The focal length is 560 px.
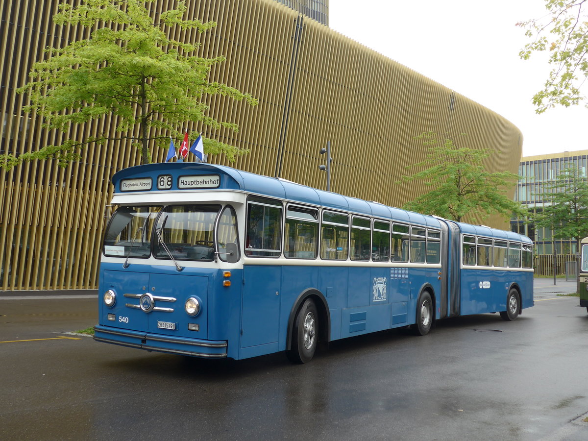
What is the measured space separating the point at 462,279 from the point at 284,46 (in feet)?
60.1

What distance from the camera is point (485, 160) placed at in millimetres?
48156

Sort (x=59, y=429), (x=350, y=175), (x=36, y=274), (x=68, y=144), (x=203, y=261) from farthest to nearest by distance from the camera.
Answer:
(x=350, y=175), (x=36, y=274), (x=68, y=144), (x=203, y=261), (x=59, y=429)

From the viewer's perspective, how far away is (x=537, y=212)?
37.6 m

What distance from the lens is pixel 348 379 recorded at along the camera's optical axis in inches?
312

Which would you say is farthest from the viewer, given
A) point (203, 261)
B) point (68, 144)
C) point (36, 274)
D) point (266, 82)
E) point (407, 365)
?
point (266, 82)

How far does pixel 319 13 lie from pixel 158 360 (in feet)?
251

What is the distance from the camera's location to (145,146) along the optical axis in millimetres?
12070

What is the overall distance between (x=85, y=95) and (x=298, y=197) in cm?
546

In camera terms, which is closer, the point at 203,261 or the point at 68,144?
the point at 203,261

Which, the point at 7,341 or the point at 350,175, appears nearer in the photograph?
the point at 7,341

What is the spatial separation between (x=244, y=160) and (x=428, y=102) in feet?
56.2

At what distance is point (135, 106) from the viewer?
24.3m

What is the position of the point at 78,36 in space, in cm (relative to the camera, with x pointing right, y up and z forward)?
(-853, 727, 2211)

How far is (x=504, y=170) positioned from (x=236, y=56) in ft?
111

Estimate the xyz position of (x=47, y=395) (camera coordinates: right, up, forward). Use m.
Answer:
(-2.84, -2.02, 6.45)

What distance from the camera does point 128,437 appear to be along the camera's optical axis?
5059 mm

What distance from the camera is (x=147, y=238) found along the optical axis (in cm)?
781

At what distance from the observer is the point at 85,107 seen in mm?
11781

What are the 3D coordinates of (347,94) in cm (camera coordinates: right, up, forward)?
(313, 743, 3297)

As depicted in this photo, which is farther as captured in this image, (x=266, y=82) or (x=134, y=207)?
(x=266, y=82)

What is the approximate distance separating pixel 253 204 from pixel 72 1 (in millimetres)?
17884

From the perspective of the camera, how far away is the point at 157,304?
24.6 ft
